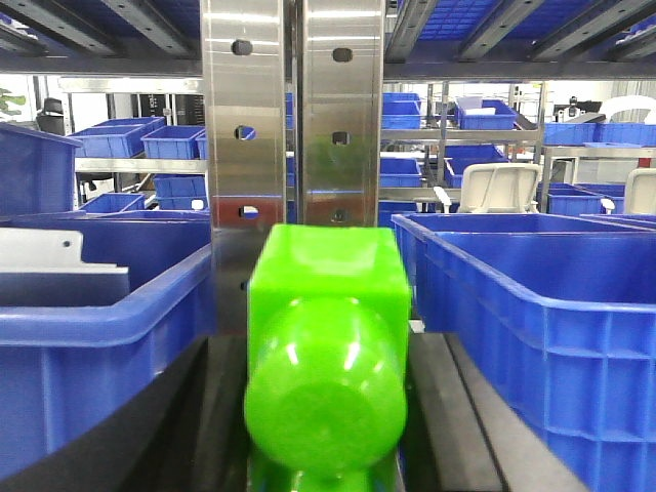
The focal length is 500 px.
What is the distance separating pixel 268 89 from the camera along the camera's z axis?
0.292 meters

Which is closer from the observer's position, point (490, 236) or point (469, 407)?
point (469, 407)

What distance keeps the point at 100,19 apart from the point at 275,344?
2.870 ft

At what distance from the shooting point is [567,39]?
867mm

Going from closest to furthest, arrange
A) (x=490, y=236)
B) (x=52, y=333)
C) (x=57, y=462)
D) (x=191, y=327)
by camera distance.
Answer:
(x=57, y=462), (x=52, y=333), (x=191, y=327), (x=490, y=236)

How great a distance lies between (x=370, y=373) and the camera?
0.286ft

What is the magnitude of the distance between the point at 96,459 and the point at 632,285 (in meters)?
0.795

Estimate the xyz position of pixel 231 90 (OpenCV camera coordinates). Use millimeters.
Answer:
(-49, -77, 291)

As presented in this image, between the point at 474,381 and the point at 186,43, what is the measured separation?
88.4 cm

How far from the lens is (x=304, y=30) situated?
289mm

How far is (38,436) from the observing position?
0.277 m

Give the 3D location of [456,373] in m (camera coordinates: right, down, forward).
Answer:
(0.027, 0.029, 0.098)

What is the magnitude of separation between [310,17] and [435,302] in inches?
13.90

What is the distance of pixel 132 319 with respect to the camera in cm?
26.6

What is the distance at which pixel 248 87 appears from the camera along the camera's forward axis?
0.291 metres

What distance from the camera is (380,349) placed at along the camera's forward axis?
9.0cm

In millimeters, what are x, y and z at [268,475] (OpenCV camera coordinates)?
(-9, 48, 97)

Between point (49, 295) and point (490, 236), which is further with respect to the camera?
point (490, 236)

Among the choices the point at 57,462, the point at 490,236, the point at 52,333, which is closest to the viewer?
the point at 57,462

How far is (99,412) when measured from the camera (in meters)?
0.273

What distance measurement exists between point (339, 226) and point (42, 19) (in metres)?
0.690

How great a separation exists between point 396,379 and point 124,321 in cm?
20.8
